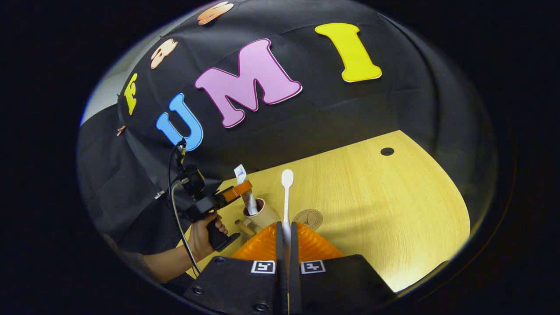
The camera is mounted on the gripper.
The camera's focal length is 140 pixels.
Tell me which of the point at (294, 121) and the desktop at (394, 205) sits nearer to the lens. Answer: the desktop at (394, 205)
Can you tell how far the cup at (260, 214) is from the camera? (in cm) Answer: 34.6 centimeters
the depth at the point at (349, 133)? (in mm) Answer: 532 millimeters
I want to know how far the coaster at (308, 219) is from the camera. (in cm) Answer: 35.6 centimeters
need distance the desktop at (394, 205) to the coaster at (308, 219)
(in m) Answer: 0.240 meters
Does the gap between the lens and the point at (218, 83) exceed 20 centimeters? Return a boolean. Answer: true
